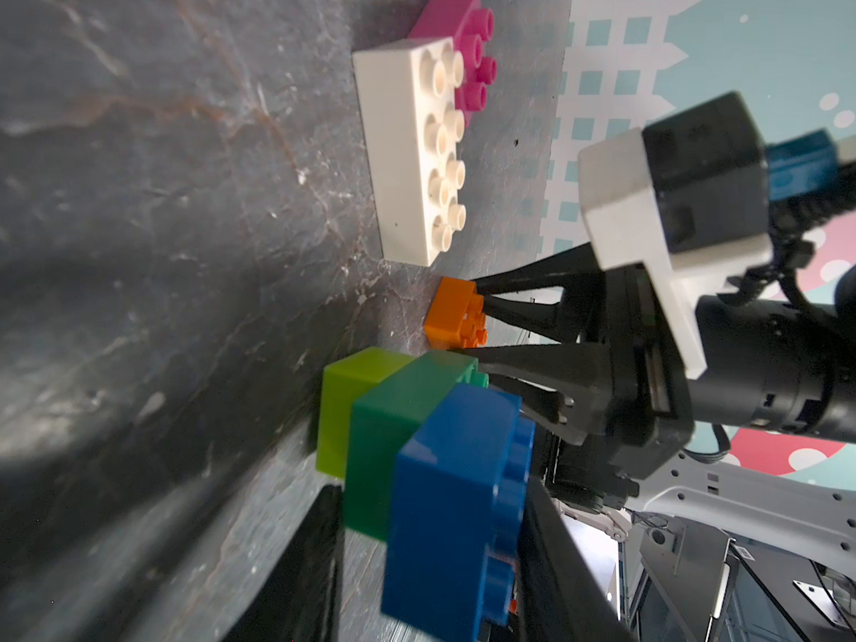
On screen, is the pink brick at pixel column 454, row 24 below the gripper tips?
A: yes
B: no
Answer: B
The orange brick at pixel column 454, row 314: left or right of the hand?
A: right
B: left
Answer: A
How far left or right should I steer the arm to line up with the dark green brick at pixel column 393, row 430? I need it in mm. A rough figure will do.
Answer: 8 mm to the left.
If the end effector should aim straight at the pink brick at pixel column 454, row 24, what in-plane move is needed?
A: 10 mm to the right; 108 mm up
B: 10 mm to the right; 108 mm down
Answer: A
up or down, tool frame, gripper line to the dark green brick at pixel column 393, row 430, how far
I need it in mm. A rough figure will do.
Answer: 17 mm up.
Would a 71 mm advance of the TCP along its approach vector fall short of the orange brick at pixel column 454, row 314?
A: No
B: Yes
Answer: B
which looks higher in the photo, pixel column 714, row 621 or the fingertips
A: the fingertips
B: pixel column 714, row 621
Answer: A
